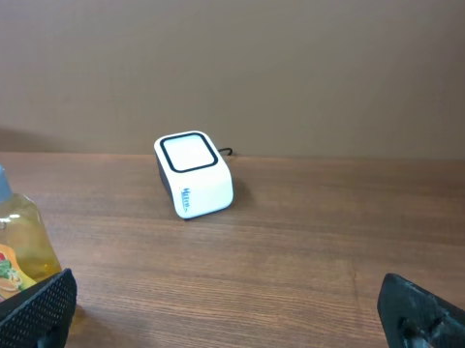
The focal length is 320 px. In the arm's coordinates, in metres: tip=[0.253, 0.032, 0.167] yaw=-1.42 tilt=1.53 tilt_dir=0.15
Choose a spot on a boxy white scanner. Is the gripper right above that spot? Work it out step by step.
Boxy white scanner: at (195, 173)
Where the gripper would land: below the picture
Error right in the picture: about -0.052 m
Error up in the picture: about 0.325 m
Picture right, in the arm's axes = (cos(yaw), sin(yaw)) = (cos(-1.42), sin(-1.42)) = (0.150, -0.989)
Picture up, in the arm's axes = (-sin(yaw), cos(yaw)) = (0.989, 0.150)
Move = error right * picture right + error up * picture up = -0.052 * (0.150, -0.989) + 0.325 * (0.989, 0.150) = (0.314, 0.100) m
Goal = tip + move = (0.253, 0.032) + (0.314, 0.100) = (0.567, 0.132) m
Length of the move = sqrt(0.314^2 + 0.100^2) = 0.330 m
Lined up (within 0.02 m)? 0.330 >= 0.02, so no
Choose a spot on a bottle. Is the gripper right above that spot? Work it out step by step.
Bottle: at (3, 228)
Where the gripper would land: below the picture
Error right in the picture: about -0.178 m
Error up in the picture: about 0.127 m
Picture right, in the arm's axes = (cos(yaw), sin(yaw)) = (cos(-1.42), sin(-1.42)) = (0.150, -0.989)
Picture up, in the arm's axes = (-sin(yaw), cos(yaw)) = (0.989, 0.150)
Move = error right * picture right + error up * picture up = -0.178 * (0.150, -0.989) + 0.127 * (0.989, 0.150) = (0.099, 0.195) m
Goal = tip + move = (0.253, 0.032) + (0.099, 0.195) = (0.352, 0.227) m
Length of the move = sqrt(0.099^2 + 0.195^2) = 0.219 m
Lined up (within 0.02 m)? 0.219 >= 0.02, so no
